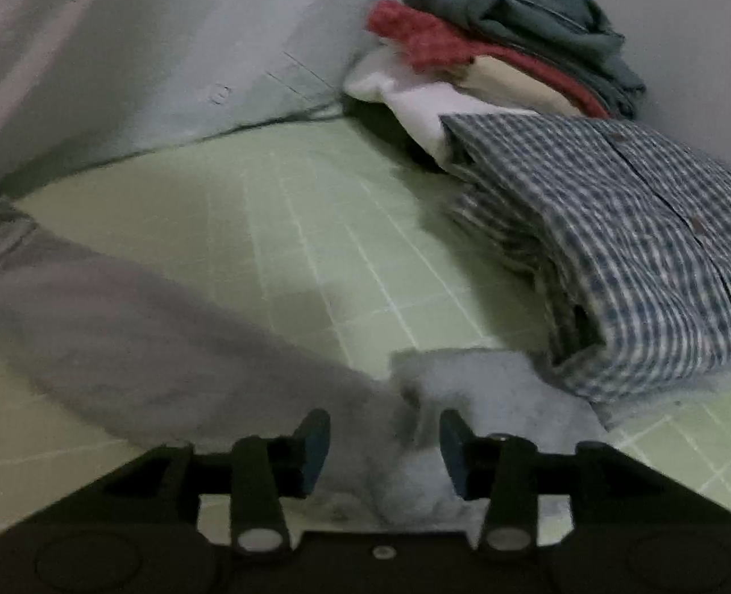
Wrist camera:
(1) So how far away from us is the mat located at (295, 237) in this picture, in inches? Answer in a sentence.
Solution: The mat located at (295, 237) has a depth from the camera of 13.6 in.
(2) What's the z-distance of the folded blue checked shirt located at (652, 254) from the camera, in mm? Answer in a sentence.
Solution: The z-distance from the camera to the folded blue checked shirt located at (652, 254) is 183 mm.
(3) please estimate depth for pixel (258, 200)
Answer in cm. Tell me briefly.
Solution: The range from the camera to pixel (258, 200) is 40.5 cm.
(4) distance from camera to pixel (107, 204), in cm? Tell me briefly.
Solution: The distance from the camera to pixel (107, 204) is 42.9 cm.
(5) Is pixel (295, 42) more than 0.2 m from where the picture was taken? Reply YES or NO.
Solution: YES
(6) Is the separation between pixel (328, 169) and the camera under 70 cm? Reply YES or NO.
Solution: YES
